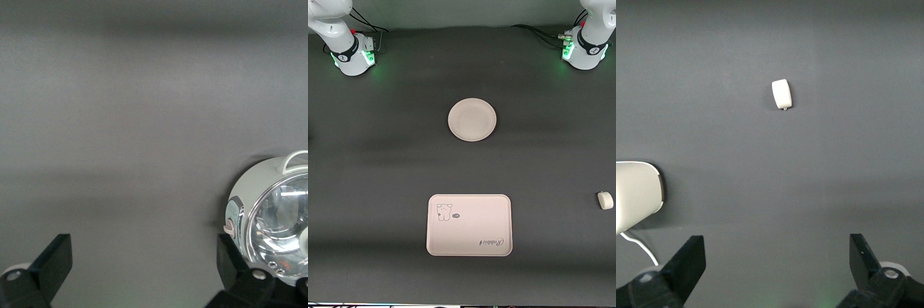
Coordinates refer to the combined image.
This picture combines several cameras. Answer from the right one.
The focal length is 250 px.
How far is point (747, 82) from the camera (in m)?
0.582
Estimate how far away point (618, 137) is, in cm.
61.2
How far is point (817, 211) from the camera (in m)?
0.625
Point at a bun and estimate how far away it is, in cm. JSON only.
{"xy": [782, 94], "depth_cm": 55.3}
